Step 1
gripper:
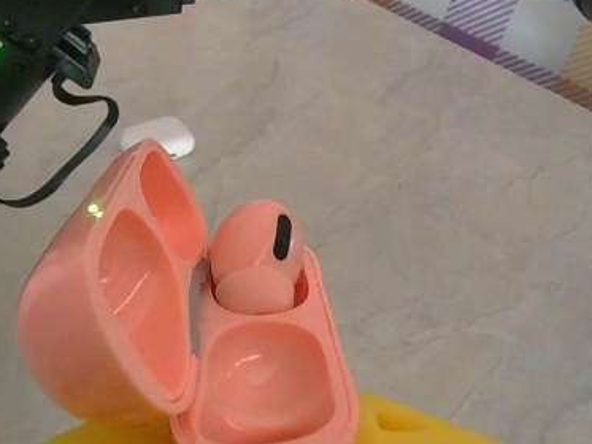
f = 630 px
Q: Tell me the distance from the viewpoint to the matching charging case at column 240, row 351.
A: About 0.078 m.
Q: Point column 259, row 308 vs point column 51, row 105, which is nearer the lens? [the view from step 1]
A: Pretty sure it's point column 259, row 308.
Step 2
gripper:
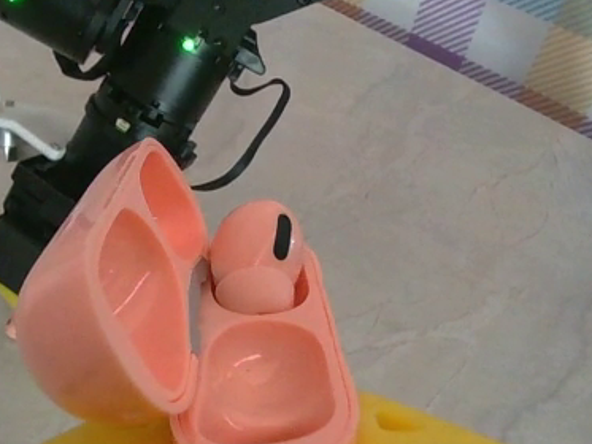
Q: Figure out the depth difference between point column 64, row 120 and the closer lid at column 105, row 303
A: Roughly 0.294 m farther from the camera.
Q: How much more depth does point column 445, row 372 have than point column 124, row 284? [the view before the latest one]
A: 0.344 m, approximately.
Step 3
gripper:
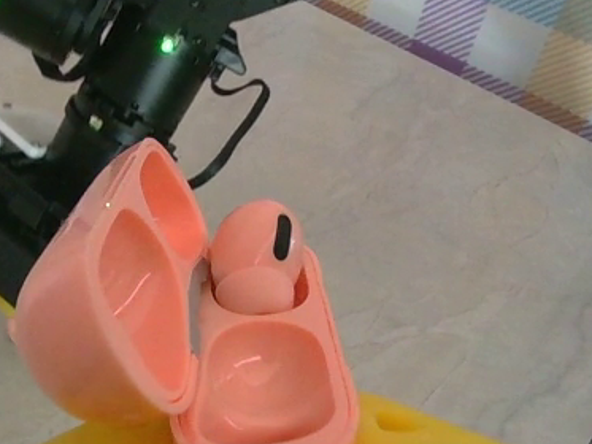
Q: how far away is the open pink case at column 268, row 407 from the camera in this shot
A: 0.073 m, roughly.
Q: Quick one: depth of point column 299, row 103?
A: 0.680 m from the camera.
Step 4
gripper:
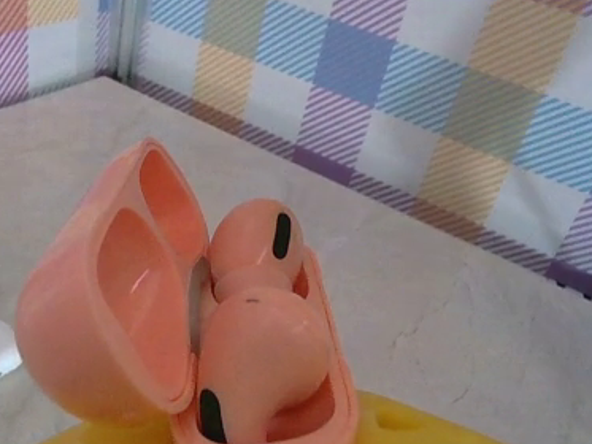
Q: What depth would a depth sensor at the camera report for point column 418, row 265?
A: Roughly 0.645 m from the viewpoint.
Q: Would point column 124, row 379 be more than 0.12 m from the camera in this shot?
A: No.
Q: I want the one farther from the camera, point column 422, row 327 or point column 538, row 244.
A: My answer is point column 538, row 244.
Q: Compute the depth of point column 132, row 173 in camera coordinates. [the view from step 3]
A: Close to 0.084 m.
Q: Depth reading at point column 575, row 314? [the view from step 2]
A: Somewhere near 0.503 m.
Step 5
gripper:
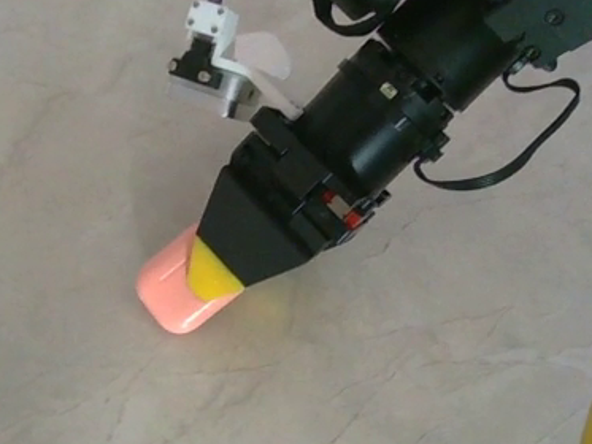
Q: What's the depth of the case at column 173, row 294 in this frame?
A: The camera is 0.325 m from the case at column 173, row 294.
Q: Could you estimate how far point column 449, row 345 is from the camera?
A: Maybe 0.383 m.
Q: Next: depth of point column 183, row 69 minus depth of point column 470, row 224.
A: My estimate is -0.134 m.
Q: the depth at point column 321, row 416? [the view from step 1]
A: Somewhere near 0.071 m.
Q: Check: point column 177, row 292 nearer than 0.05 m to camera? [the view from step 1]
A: No.
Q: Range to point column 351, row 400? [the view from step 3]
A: Estimated at 0.073 m.
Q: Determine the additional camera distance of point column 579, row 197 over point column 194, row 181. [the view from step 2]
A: It's 0.098 m deeper.
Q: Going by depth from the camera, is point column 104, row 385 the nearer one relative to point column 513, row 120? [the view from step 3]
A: Yes.
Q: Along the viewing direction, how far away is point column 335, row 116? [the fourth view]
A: Maybe 0.805 m.
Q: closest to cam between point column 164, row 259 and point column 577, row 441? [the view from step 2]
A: Going with point column 164, row 259.
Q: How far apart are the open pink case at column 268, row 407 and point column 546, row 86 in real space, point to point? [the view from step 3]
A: Around 0.839 m.
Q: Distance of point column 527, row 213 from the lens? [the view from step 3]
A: The camera is 0.601 m from point column 527, row 213.
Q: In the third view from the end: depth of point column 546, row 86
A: It's 0.819 m away.
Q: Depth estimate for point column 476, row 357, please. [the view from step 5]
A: About 0.383 m.
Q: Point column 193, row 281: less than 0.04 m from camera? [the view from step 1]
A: No.
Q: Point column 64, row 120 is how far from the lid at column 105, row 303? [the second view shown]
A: The distance is about 0.324 m.
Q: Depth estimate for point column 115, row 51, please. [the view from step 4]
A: Looks like 0.888 m.
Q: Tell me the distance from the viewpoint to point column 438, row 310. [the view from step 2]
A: About 0.478 m from the camera.
